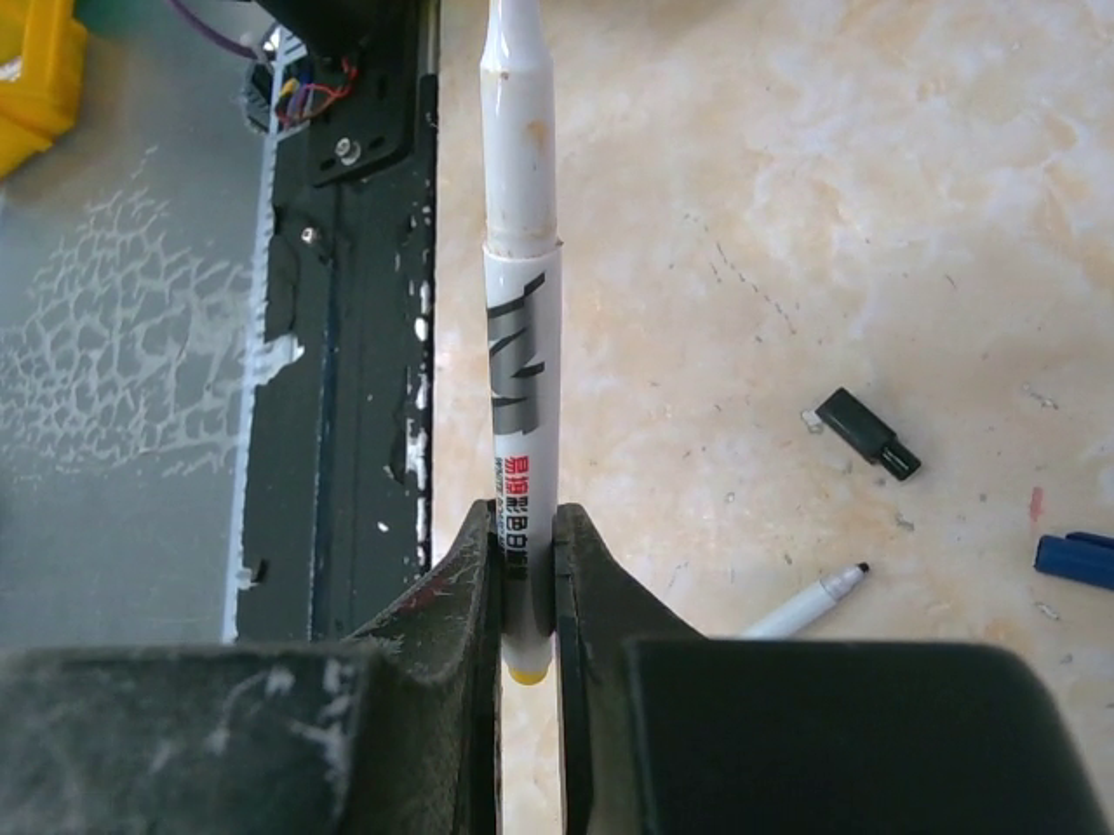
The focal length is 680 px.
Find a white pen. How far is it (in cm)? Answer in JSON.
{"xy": [516, 65], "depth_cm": 8.3}
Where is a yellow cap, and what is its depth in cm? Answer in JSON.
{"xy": [528, 679], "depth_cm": 13.0}
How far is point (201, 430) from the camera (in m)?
0.385
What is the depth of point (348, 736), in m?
0.038
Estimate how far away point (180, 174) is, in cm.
45.8
